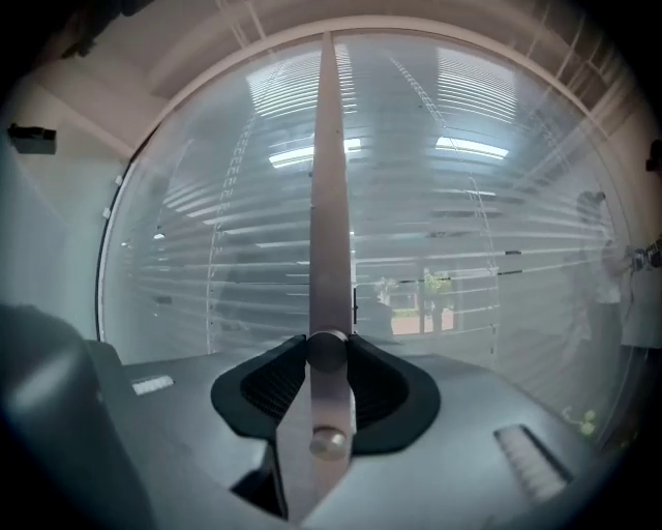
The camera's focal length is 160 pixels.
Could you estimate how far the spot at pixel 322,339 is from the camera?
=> 10.2 cm
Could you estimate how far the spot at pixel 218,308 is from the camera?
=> 19.8 cm
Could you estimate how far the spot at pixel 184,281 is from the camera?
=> 21.6 cm
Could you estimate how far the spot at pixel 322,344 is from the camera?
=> 10.1 cm
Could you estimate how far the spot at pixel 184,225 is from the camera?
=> 23.8 cm
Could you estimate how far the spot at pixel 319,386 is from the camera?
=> 10.4 cm
